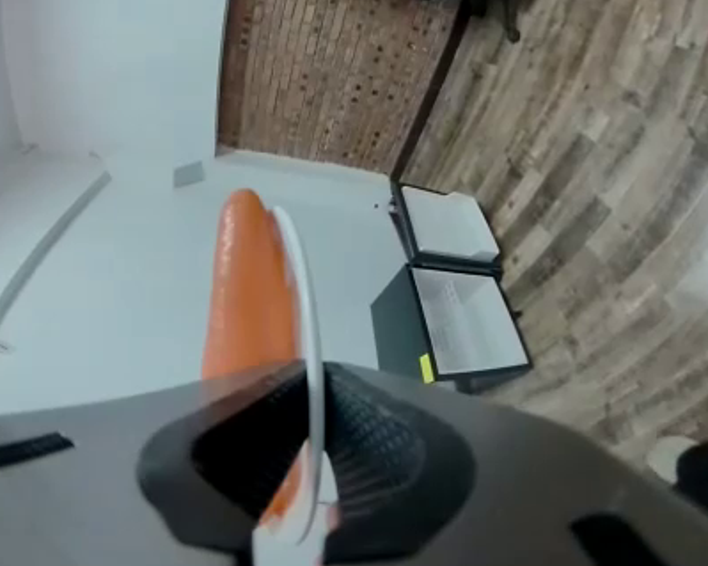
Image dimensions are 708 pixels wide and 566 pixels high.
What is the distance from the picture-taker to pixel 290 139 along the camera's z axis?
1613 millimetres

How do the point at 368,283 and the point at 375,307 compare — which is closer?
the point at 375,307

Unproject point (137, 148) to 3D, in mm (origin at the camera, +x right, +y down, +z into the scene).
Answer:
(-1413, -828, 1257)

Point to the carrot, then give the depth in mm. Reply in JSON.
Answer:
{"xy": [240, 288], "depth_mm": 118}

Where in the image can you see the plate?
(304, 322)

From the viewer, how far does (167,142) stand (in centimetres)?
129.4

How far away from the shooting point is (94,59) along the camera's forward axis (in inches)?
29.68

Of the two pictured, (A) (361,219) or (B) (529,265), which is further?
(A) (361,219)

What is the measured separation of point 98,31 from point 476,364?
2.505 m

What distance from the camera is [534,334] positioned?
956 mm

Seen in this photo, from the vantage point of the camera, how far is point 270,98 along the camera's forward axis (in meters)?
1.367

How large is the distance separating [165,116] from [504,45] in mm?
1970

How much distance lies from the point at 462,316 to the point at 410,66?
1.506 meters

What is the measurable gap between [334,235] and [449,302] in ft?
2.637

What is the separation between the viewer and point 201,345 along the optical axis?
95.8cm

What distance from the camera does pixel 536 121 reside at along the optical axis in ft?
2.943

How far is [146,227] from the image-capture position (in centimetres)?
114.6

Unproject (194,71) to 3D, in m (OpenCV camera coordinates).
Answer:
(-0.871, -1.139, 1.016)

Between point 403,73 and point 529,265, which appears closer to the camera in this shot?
point 529,265
